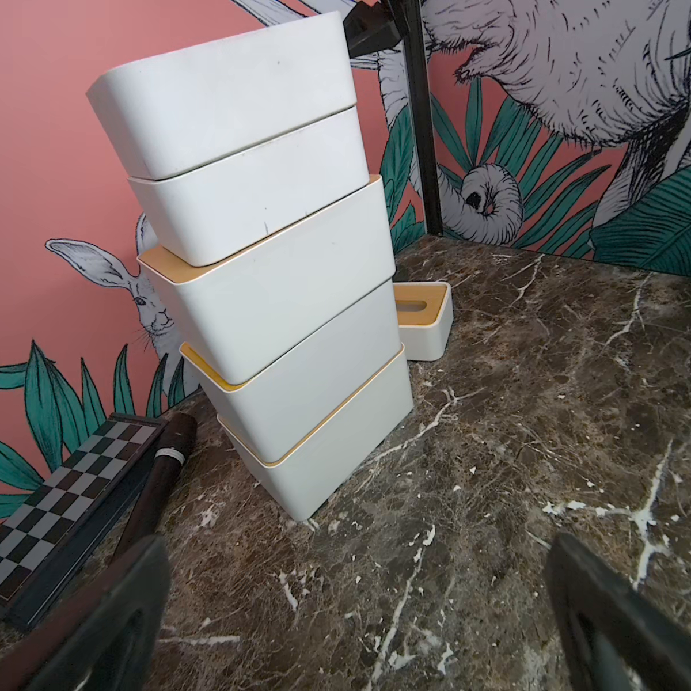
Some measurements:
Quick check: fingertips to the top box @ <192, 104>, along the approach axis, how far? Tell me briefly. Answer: 21.7 centimeters along the approach axis.
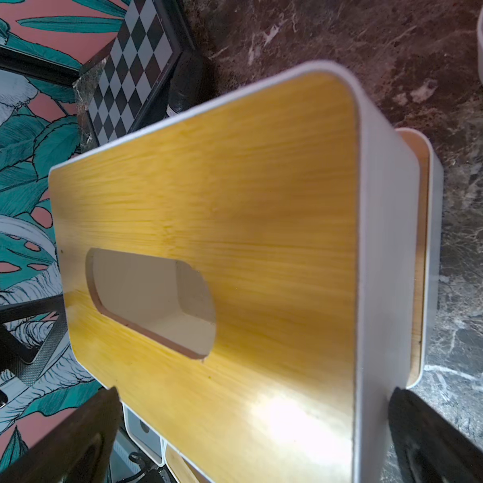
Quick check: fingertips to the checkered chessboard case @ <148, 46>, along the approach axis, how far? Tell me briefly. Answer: 34.5 centimeters along the approach axis.
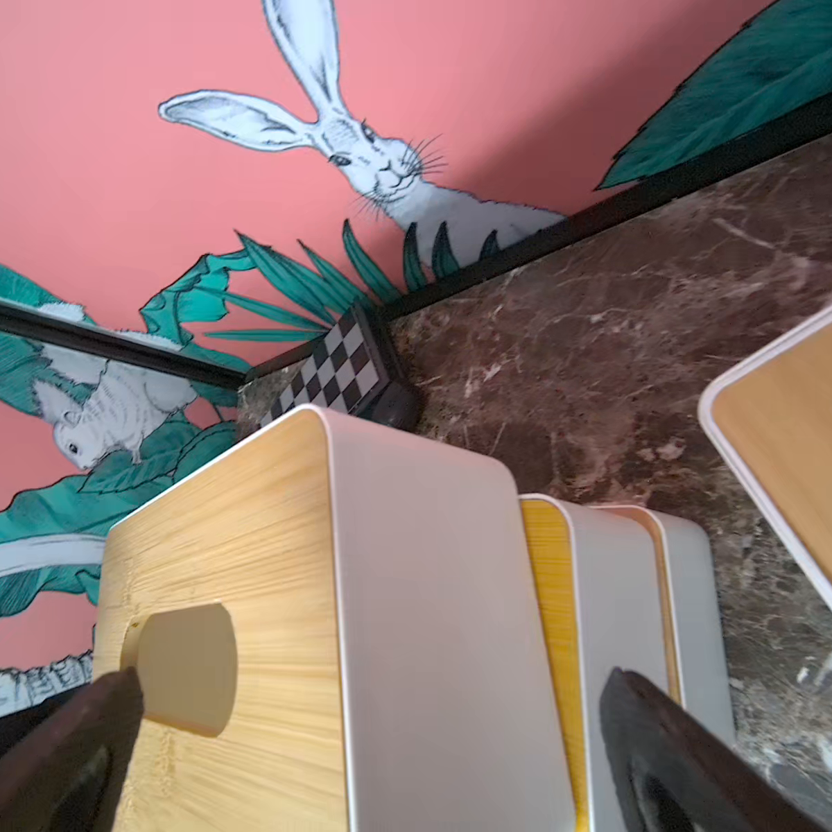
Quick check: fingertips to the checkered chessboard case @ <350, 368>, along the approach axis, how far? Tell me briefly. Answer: 43.1 centimeters along the approach axis.
